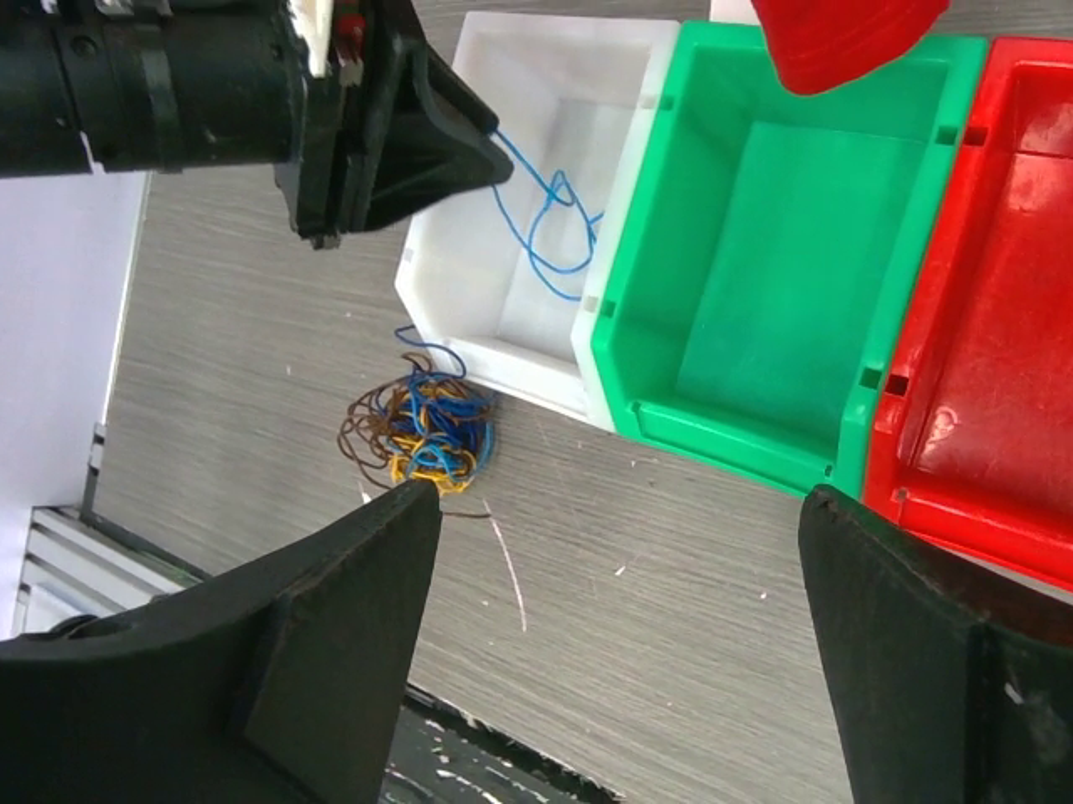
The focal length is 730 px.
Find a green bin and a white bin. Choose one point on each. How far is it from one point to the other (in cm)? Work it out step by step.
Green bin: at (787, 193), depth ≈ 35.4 cm
White bin: at (565, 74), depth ≈ 37.3 cm
Gap in the image plane ≈ 12.9 cm
Depth gap = 37.3 - 35.4 = 1.9 cm
Straight-line distance = √(gap in the image plane² + depth gap²) = √(12.9² + 1.9²) = 13.0 cm
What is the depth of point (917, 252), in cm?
25.3
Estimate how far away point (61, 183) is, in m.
0.64
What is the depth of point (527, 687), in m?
0.41
